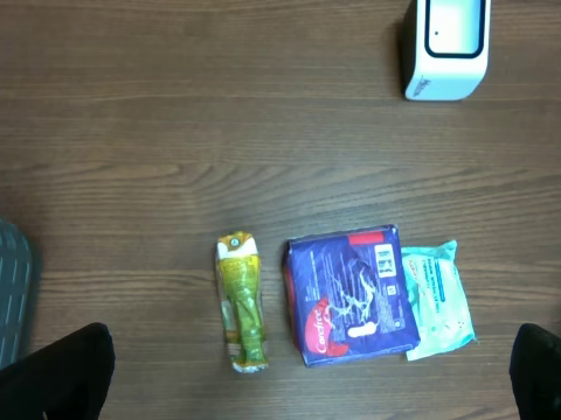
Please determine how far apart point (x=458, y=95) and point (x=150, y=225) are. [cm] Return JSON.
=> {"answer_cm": 41.0}
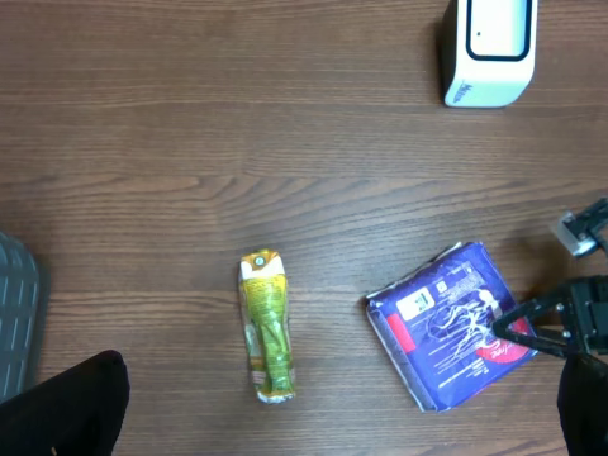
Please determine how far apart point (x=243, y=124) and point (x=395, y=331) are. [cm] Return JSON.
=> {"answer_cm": 27.8}
